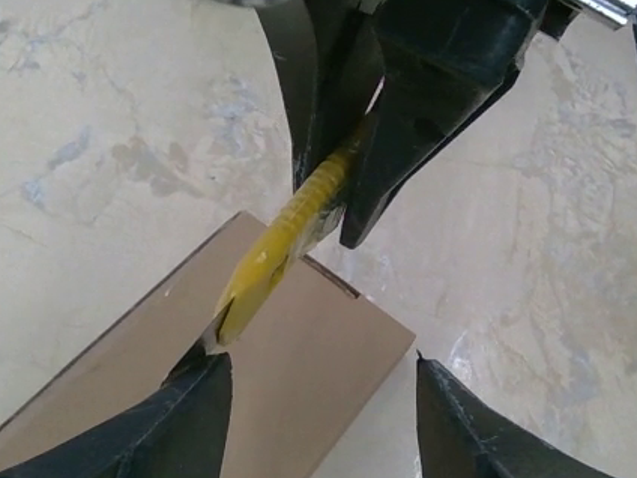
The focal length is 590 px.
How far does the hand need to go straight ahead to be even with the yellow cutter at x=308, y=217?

3.7 cm or so.

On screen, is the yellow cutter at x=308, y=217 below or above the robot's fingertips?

In the picture, the yellow cutter at x=308, y=217 is above the robot's fingertips.

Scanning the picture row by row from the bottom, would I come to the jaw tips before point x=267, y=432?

No.

